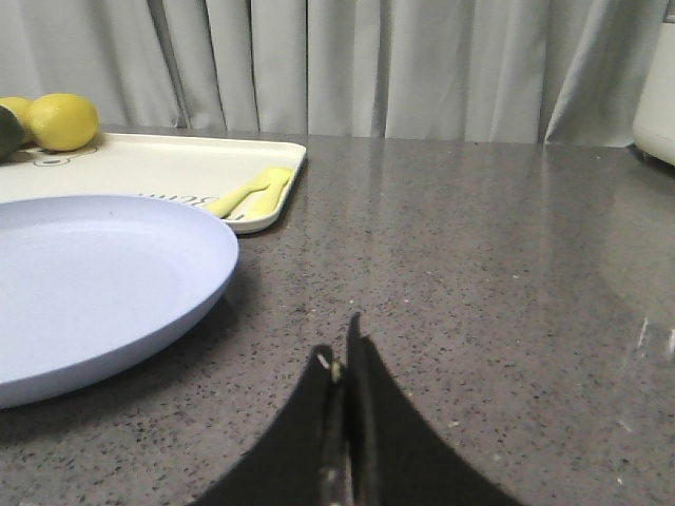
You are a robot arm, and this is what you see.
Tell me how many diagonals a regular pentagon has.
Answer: A regular pentagon has five diagonals.
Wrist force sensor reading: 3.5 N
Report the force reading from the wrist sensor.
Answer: 3.5 N
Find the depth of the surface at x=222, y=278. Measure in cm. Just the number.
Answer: 29.6
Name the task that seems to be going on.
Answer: Probably moving items between the tray and the plate
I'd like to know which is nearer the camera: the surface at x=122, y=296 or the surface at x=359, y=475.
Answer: surface at x=359, y=475
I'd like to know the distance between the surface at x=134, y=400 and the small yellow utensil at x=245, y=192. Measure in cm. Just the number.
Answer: 28.0
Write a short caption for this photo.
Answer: Plate and tray on a speckled countertop
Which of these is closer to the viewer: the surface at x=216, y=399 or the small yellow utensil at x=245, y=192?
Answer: surface at x=216, y=399
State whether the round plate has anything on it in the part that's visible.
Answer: The visible part of the plate is empty.
